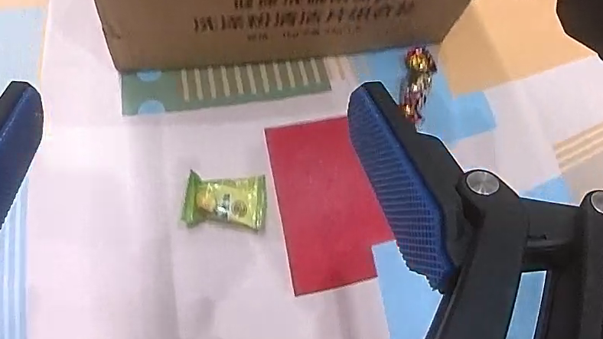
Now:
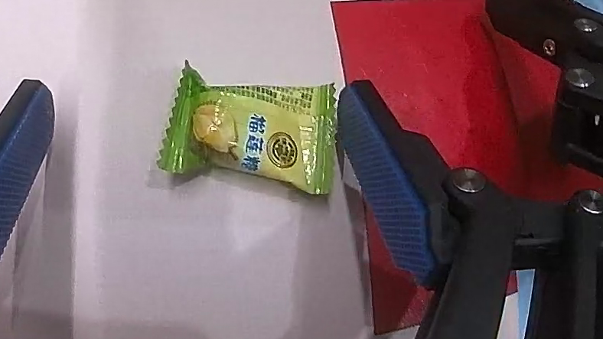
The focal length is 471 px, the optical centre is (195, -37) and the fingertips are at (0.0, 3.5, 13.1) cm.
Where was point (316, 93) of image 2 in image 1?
[256, 180]
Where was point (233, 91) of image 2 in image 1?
[215, 183]
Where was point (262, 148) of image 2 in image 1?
[229, 209]
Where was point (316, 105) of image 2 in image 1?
[256, 186]
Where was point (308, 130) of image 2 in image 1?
[252, 198]
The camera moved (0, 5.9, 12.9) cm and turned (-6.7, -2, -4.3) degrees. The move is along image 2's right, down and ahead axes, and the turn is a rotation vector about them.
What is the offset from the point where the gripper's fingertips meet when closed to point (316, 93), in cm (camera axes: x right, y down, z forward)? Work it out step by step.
Same point in image 1: (256, 180)
Lens distortion: large, but it has little effect on this depth
Without the rotation = (256, 180) rotated by (6.7, 2, 4.3) degrees = (256, 122)
Shift in x = 256 - 316 = -60 px
Pixels from centre = 256 - 195 = 61 px
Depth = (focal length * move right - pixels from centre * move ahead) / shift = (471 * 0 - 61 * 12.9) / (-60) = (0 - 786.9) / (-60) = -786.9 / (-60) = 13.1 cm
Right of the camera ~ 3.5 cm
Down from the camera ~ 3.8 cm
From the fingertips = (right, down, depth) - fingertips = (3.5, 3.8, 13.1) - (0.0, 3.5, 13.1) = (3.5, 0.3, 0.0) cm
Would the fingertips close on that exact spot? maybe
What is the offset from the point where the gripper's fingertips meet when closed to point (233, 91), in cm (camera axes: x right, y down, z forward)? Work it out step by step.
Same point in image 1: (215, 183)
Lens distortion: too large to triangulate
Depth by eye ~ 12.1 cm
Right of the camera = (x - centre x) * depth / focal length = (233 - 195) * 12.1 / 471 = 1.0 cm
Down from the camera = (y - centre y) * depth / focal length = (91 - (-37)) * 12.1 / 471 = 3.3 cm
From the fingertips = (right, down, depth) - fingertips = (1.0, 3.3, 12.1) - (0.0, 3.5, 13.1) = (1.0, -0.2, -1.0) cm
Would the fingertips close on that exact spot? yes
